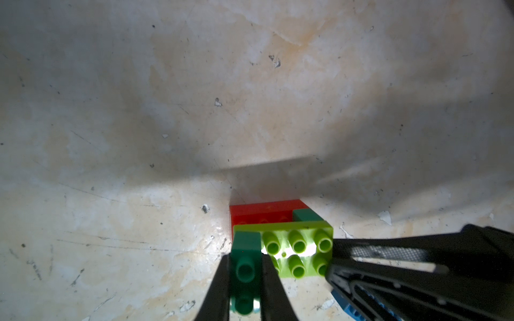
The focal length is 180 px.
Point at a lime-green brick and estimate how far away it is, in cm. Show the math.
Position in the image: (297, 242)
Endpoints: (282, 222), (285, 277)
Size in pixels = sqrt((285 - 282)**2 + (277 - 222)**2) = 55 px
Real size ~ 3.3 cm
Depth = focal length * real size / size in pixels = 180 * 3.3 / 55 = 10.8 cm
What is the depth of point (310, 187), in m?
0.16
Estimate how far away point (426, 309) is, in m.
0.10
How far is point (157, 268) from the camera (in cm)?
14.9
